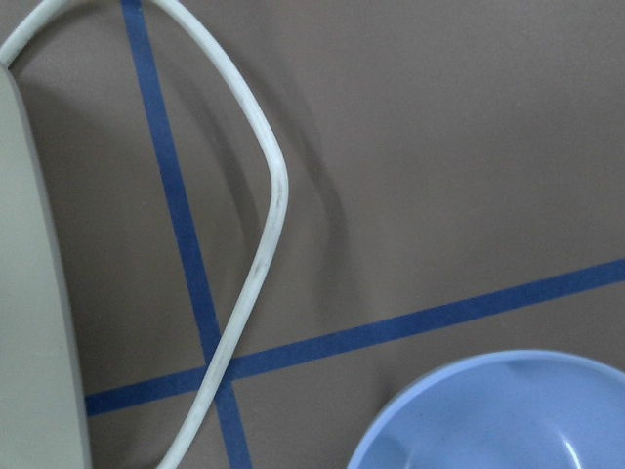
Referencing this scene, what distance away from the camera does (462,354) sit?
8.15 inches

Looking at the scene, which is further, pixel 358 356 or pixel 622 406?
pixel 358 356

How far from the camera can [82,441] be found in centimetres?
19.0

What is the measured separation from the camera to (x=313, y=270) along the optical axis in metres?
0.21

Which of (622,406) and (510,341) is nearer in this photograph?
(622,406)

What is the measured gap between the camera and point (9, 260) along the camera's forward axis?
6.53 inches

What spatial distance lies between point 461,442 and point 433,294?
0.210ft

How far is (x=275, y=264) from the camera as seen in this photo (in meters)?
0.21

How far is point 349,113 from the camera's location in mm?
215

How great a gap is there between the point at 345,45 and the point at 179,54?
81 millimetres

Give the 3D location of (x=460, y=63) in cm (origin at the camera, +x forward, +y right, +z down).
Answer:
(21.3, 7.0, -8.2)

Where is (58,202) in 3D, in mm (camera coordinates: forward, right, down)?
(220, -123, -16)

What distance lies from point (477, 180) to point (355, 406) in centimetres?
11.9

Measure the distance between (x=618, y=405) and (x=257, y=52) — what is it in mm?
214

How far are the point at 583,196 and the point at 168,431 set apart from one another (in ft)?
0.72

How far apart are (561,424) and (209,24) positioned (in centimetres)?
24.0

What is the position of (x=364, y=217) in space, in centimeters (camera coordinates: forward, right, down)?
(21.2, 2.4, -0.9)

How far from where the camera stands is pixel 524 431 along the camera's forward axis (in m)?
0.19

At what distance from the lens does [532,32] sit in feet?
0.70

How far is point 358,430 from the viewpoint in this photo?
207 mm

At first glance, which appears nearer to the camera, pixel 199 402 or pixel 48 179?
pixel 199 402
